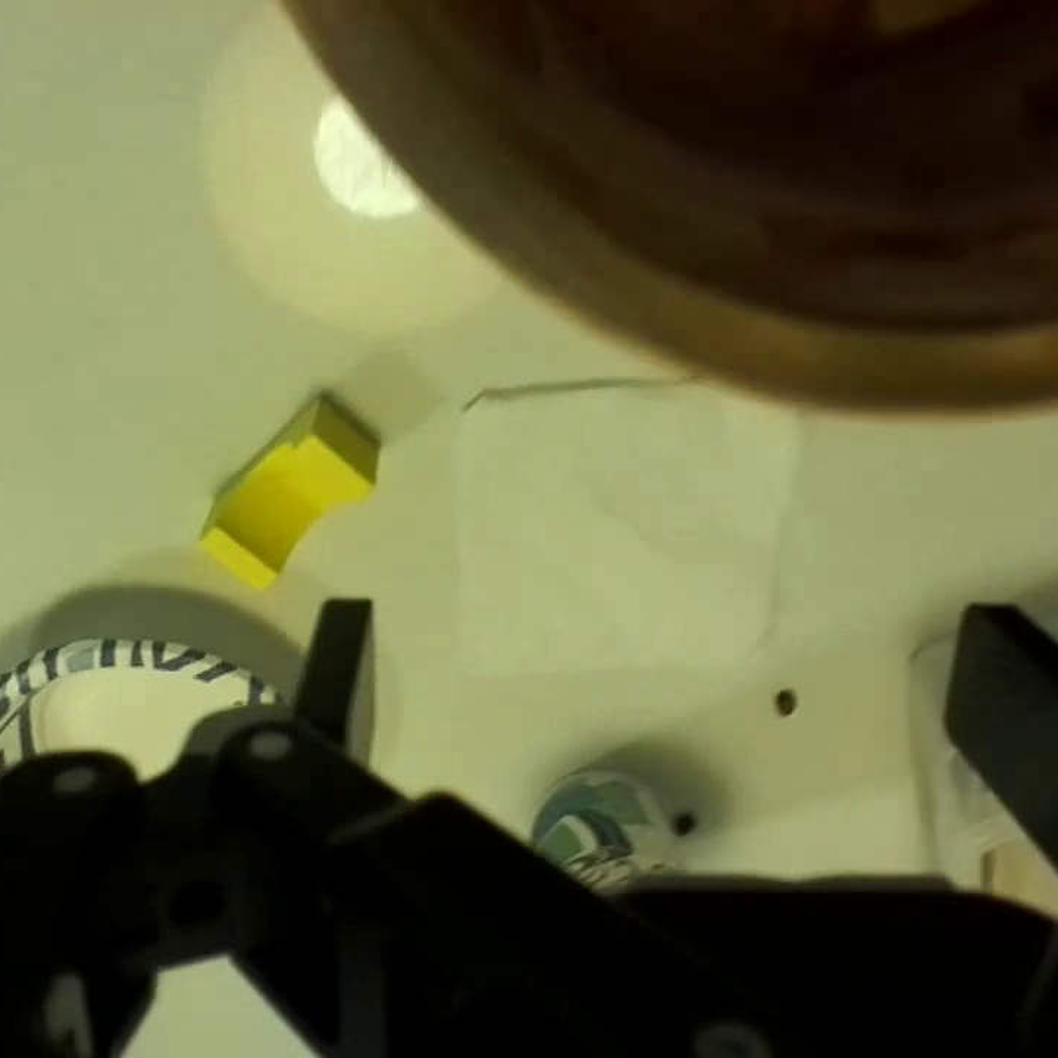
**Find the true width of the white napkin. Report lengths in inches. Just the number.**
4.9

